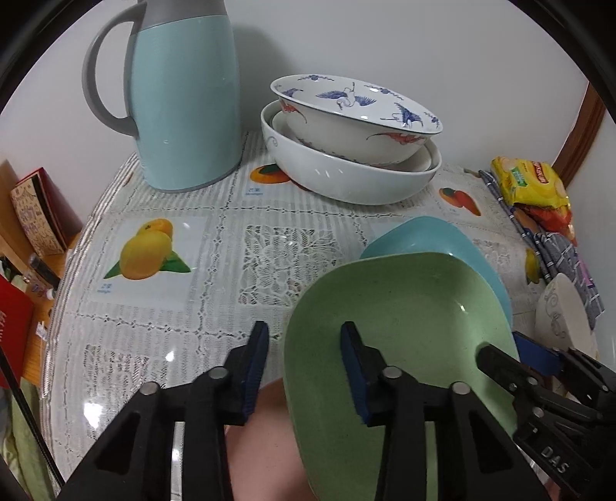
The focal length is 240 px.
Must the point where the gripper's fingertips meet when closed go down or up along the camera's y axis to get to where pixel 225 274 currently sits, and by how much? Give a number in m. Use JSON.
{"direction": "up", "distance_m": 0.030}

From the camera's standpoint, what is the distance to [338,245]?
0.198m

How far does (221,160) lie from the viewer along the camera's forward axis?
219 mm

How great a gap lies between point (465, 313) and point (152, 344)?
210 mm

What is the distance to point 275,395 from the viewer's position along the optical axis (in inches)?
4.37

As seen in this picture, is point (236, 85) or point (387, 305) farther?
point (236, 85)

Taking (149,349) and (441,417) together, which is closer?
(441,417)

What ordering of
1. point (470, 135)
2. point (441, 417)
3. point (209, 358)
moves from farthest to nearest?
1. point (470, 135)
2. point (209, 358)
3. point (441, 417)

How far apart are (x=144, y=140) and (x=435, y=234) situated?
28.7 cm

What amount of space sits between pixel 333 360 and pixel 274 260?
0.097 meters

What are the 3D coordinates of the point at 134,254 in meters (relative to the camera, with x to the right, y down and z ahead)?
(-0.147, -0.012, 0.168)

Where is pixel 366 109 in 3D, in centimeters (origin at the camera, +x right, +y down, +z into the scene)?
(8.2, -20.8, 25.2)

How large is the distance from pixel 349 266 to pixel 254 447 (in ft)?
0.367

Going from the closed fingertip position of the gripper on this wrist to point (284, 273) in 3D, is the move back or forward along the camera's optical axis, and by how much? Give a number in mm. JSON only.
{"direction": "forward", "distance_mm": 47}

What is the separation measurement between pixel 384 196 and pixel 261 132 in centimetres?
21.6

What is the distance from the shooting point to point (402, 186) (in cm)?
17.9

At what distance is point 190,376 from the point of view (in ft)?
0.419

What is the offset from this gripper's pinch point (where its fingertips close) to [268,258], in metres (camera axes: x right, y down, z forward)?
(-0.028, -0.043, 0.053)

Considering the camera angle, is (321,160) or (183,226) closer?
(321,160)

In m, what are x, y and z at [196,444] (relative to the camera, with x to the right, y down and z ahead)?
(-0.028, 0.046, 0.045)

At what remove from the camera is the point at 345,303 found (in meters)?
0.120

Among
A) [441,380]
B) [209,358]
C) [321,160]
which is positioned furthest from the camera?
[321,160]

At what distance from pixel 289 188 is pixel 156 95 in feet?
0.534

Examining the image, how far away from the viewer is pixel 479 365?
0.113 meters

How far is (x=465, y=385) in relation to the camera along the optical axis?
62mm

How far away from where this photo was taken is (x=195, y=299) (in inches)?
6.15

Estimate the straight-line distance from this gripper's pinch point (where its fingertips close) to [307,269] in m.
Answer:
0.061
